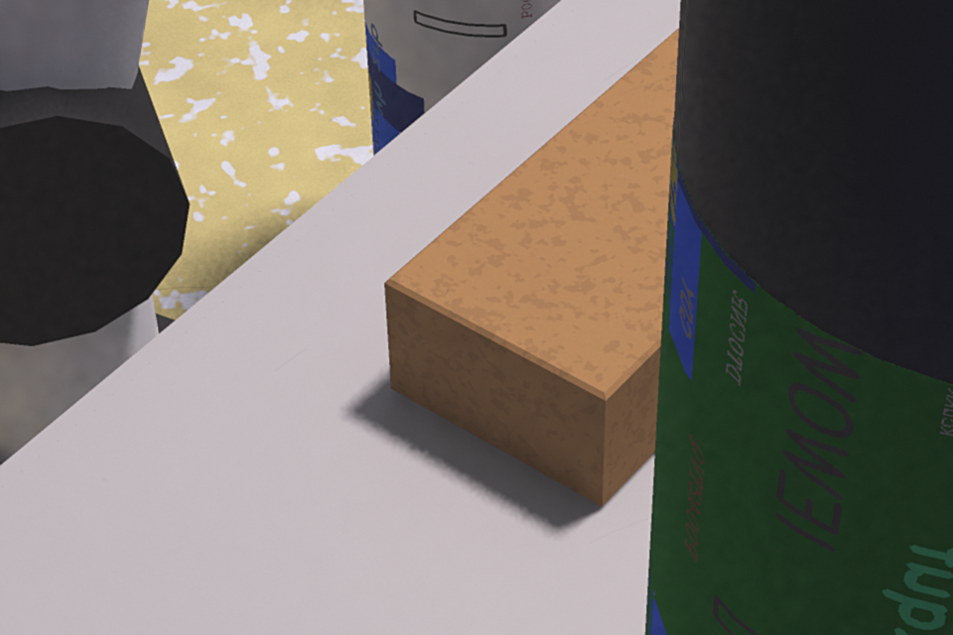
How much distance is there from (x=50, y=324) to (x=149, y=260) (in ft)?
0.100

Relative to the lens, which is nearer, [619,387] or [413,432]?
[619,387]

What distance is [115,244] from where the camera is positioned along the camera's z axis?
56.3cm

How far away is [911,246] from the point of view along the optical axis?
0.199 metres

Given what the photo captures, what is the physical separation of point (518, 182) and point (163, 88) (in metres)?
0.418

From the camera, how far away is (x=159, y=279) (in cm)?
57.5

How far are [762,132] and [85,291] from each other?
38.5cm

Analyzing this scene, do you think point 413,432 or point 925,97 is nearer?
point 925,97

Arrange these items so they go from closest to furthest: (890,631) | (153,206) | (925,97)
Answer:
(925,97) < (890,631) < (153,206)

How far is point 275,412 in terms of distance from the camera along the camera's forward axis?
0.413 metres

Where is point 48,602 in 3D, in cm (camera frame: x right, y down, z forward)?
(-7.2, 4.8, 38.3)

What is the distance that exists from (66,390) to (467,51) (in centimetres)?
14.2

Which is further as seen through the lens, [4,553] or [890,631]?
[4,553]

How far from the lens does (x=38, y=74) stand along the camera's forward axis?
53.6 cm

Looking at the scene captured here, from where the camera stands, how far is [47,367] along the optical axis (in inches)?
23.59

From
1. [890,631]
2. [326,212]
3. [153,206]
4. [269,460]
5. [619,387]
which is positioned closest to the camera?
[890,631]

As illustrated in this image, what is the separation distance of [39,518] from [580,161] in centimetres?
11.7

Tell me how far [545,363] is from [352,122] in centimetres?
42.5

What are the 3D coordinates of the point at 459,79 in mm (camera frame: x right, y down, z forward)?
(-5, -66, 629)

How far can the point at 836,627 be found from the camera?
0.781 ft

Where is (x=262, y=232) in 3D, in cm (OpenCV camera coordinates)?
(-7.1, -2.8, 75.6)

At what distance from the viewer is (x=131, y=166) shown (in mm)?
548

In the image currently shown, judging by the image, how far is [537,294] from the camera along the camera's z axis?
1.290 feet
